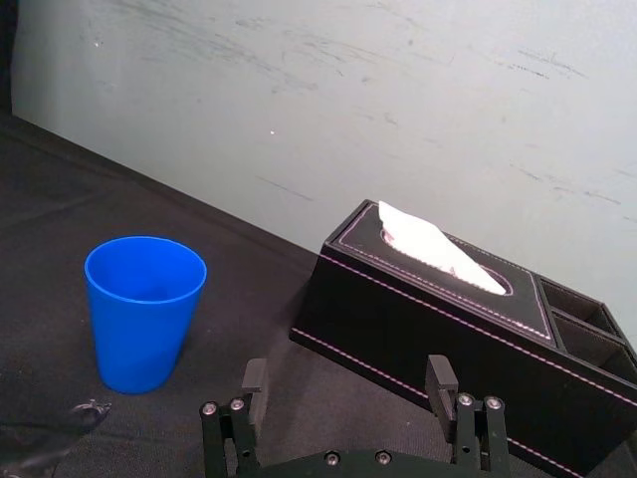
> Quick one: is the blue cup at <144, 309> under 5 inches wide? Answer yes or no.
Yes
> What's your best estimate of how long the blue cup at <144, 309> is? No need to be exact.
Roughly 9 centimeters
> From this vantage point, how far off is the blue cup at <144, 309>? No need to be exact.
Roughly 20 centimeters
